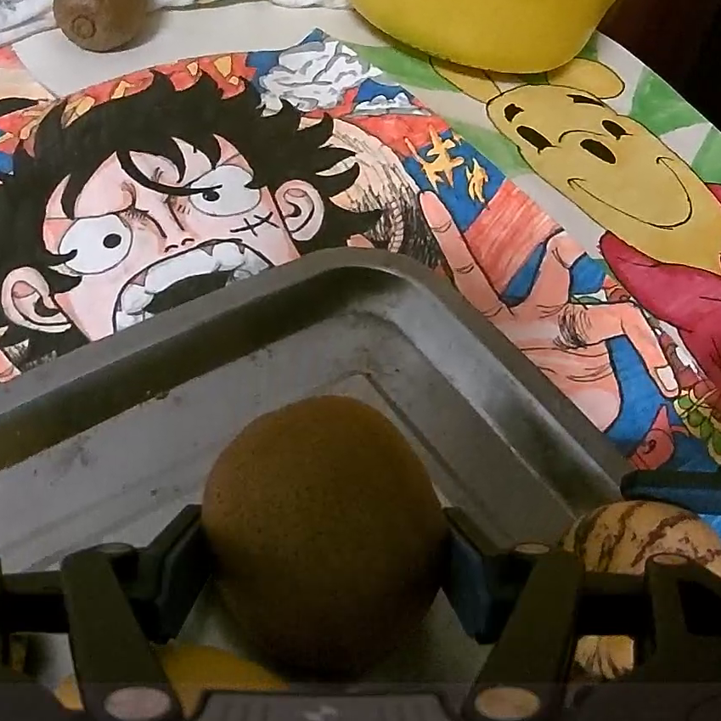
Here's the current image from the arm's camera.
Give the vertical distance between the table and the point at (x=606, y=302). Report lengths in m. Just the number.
0.015

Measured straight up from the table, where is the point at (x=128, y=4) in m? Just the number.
0.025

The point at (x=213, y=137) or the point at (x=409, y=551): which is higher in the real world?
point at (x=409, y=551)

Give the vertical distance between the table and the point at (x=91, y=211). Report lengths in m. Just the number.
0.000

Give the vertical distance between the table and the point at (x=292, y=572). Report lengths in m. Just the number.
0.043

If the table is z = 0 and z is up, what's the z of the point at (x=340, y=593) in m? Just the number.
0.043

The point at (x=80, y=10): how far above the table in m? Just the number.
0.029

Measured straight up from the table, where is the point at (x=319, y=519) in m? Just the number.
0.048

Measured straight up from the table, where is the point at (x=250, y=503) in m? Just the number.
0.042

